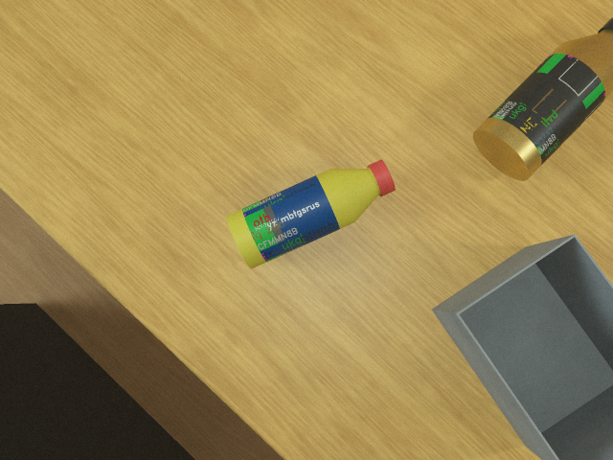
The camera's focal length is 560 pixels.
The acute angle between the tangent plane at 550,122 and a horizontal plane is 17°.
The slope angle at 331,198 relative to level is 6°.
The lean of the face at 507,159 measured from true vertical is 0°.
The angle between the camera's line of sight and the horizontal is 83°.
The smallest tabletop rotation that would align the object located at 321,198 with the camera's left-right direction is 24°.
